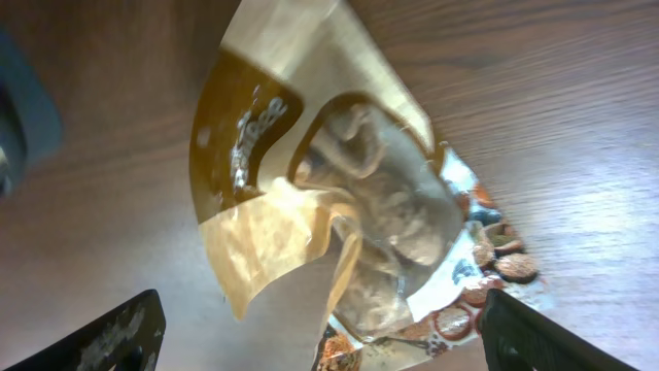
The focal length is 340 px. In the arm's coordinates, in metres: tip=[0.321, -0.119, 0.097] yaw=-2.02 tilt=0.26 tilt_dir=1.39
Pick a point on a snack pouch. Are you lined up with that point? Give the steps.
Snack pouch: pixel (323, 163)
Spot straight below the gripper: (365, 188)
Gap right in the picture ≈ -0.020 m
Gap up in the picture ≈ 0.011 m
Picture right, in the arm's axes = (cos(yaw), sin(yaw)) = (cos(-2.02), sin(-2.02)) = (-0.434, -0.901)
Picture up, in the arm's axes = (-sin(yaw), cos(yaw)) = (0.901, -0.434)
Move = gap right × picture right + gap up × picture up = -0.020 × (-0.434, -0.901) + 0.011 × (0.901, -0.434) = (0.019, 0.013) m
Target = tip + move = (0.321, -0.119) + (0.019, 0.013) = (0.340, -0.106) m
Length of the move = √(0.019² + 0.013²) = 0.023 m
Lined up (within 0.02 m)? 0.023 ≥ 0.02, so no
